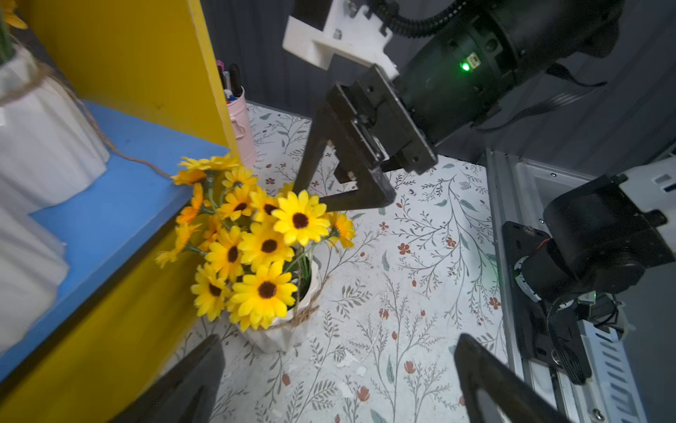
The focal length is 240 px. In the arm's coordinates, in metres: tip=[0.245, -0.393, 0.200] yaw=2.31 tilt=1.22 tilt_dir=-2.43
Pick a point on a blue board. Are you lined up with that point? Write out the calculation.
Blue board: at (111, 218)
Going straight down, the gripper lands at: (324, 406)
Offset right in the picture ≈ -0.160 m
Offset up in the picture ≈ 0.085 m
Picture right, in the arm's axes = (cos(yaw), sin(yaw)) = (cos(2.31), sin(2.31)) = (-0.674, 0.739)
Picture up, in the arm's axes = (-sin(yaw), cos(yaw)) = (-0.739, -0.674)
Move = offset right × picture right + offset up × picture up = -0.160 × (-0.674, 0.739) + 0.085 × (-0.739, -0.674) = (0.045, -0.176) m
Target = tip + move = (0.245, -0.393) + (0.045, -0.176) = (0.290, -0.569) m
Distance to move = √(0.045² + (-0.176)²) = 0.182 m
Lined up (within 0.02 m)? 0.182 ≥ 0.02, so no
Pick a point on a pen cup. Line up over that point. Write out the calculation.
Pen cup: at (238, 112)
Going straight down, the gripper lands at: (324, 406)
Offset right in the picture ≈ -0.144 m
Offset up in the picture ≈ 0.318 m
Picture right, in the arm's axes = (cos(yaw), sin(yaw)) = (cos(2.31), sin(2.31)) = (-0.674, 0.739)
Picture up, in the arm's axes = (-sin(yaw), cos(yaw)) = (-0.739, -0.674)
Move = offset right × picture right + offset up × picture up = -0.144 × (-0.674, 0.739) + 0.318 × (-0.739, -0.674) = (-0.138, -0.321) m
Target = tip + move = (0.245, -0.393) + (-0.138, -0.321) = (0.107, -0.714) m
Distance to move = √((-0.138)² + (-0.321)²) = 0.349 m
Lined up before the move (within 0.02 m)? 0.349 ≥ 0.02, so no
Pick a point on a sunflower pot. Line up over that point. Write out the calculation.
Sunflower pot: at (275, 338)
Going straight down, the gripper lands at: (324, 406)
Offset right in the picture ≈ -0.048 m
Offset up in the picture ≈ 0.042 m
Picture right, in the arm's axes = (cos(yaw), sin(yaw)) = (cos(2.31), sin(2.31)) = (-0.674, 0.739)
Picture up, in the arm's axes = (-sin(yaw), cos(yaw)) = (-0.739, -0.674)
Move = offset right × picture right + offset up × picture up = -0.048 × (-0.674, 0.739) + 0.042 × (-0.739, -0.674) = (0.001, -0.064) m
Target = tip + move = (0.245, -0.393) + (0.001, -0.064) = (0.246, -0.457) m
Distance to move = √(0.001² + (-0.064)²) = 0.064 m
Lined up before the move (within 0.02 m)? 0.064 ≥ 0.02, so no
